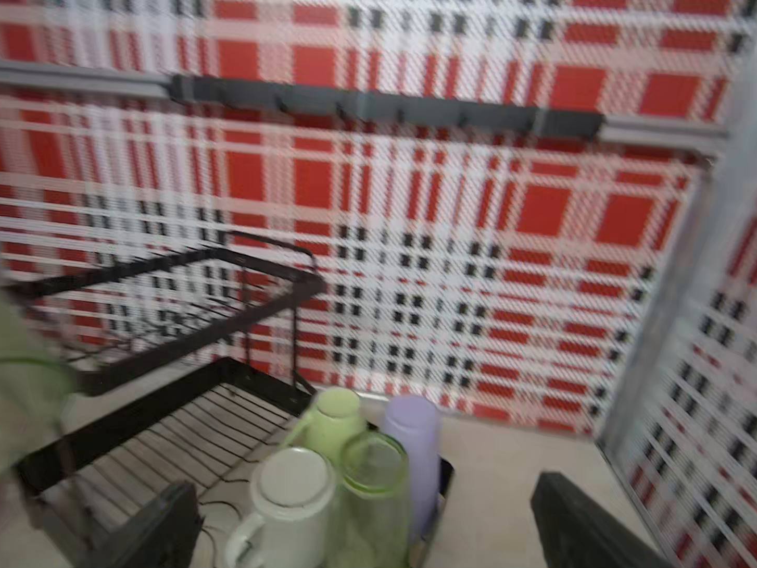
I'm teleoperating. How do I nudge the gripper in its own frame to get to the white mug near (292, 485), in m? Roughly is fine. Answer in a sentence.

In the end effector's own frame, reaching the white mug near (292, 485) takes a move of 0.07 m left, 0.21 m down and 0.17 m forward.

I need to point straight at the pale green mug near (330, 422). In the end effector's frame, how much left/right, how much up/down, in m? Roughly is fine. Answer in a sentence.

To center the pale green mug near (330, 422) on the tool axis, the gripper moves 0.04 m left and 0.20 m down.

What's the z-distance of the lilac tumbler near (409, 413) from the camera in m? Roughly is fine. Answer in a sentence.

Seen from the camera, the lilac tumbler near (409, 413) lies at a depth of 0.37 m.

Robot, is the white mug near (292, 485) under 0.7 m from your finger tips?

yes

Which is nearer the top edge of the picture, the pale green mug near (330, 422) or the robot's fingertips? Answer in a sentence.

The pale green mug near (330, 422) is closer to the top edge than the robot's fingertips.

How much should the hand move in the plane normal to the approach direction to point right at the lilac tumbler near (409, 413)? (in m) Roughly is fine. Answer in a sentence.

The in-plane displacement from the gripper axis to the lilac tumbler near (409, 413) amounts to 0.05 m right and 0.17 m down.

